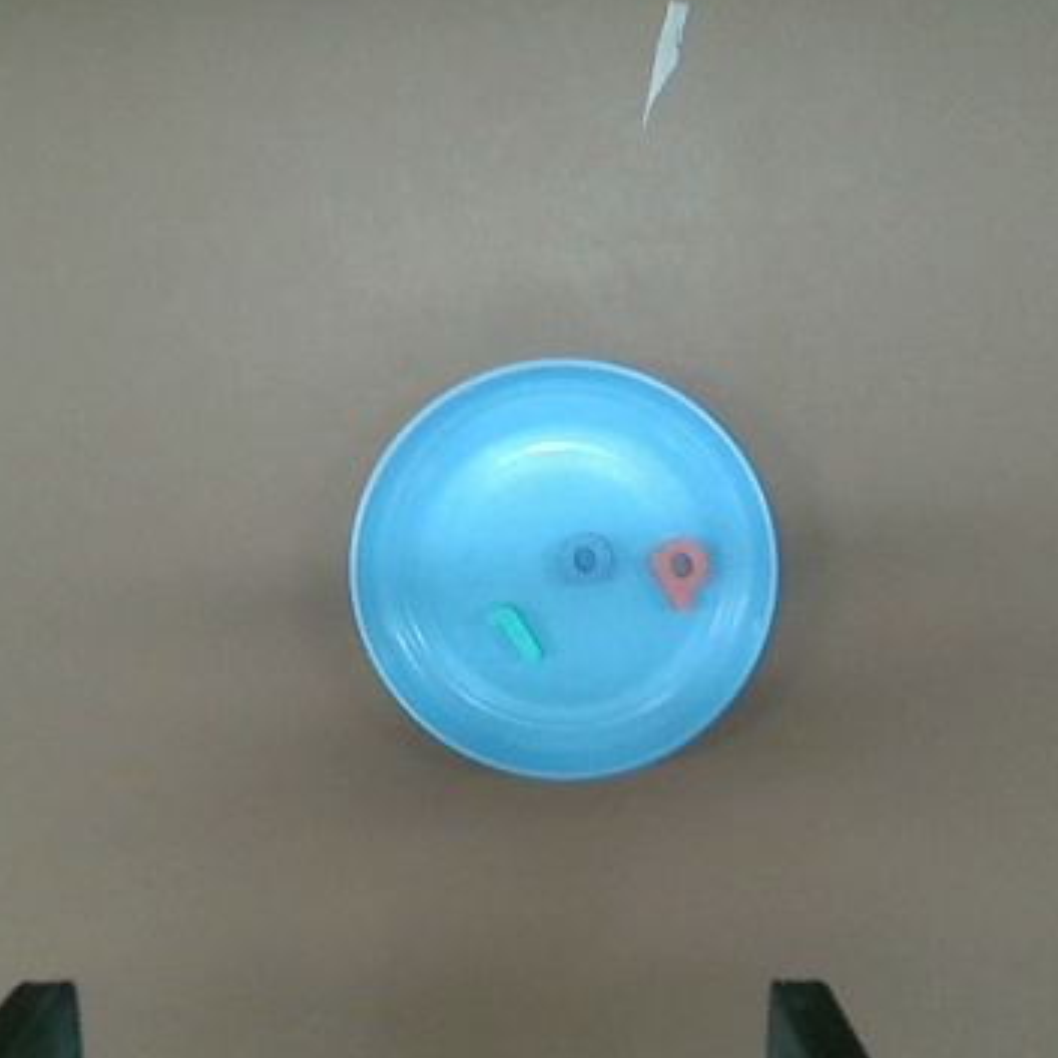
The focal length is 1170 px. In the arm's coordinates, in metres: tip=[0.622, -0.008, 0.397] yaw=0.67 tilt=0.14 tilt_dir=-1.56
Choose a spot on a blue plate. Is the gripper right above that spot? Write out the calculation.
Blue plate: pixel (431, 509)
Spot straight below the gripper: (552, 529)
Gap right in the image ≈ -0.057 m
Gap up in the image ≈ 0.011 m
Image right, in the arm's axes = (cos(yaw), sin(yaw)) = (cos(0.67), sin(0.67)) = (0.784, 0.621)
Image up, in the arm's axes = (-sin(yaw), cos(yaw)) = (-0.621, 0.784)
Move = gap right × image right + gap up × image up = -0.057 × (0.784, 0.621) + 0.011 × (-0.621, 0.784) = (-0.052, -0.027) m
Goal = tip + move = (0.622, -0.008) + (-0.052, -0.027) = (0.570, -0.035) m
Length of the move = √((-0.052)² + (-0.027)²) = 0.059 m
Lined up (within 0.02 m)? 0.059 ≥ 0.02, so no
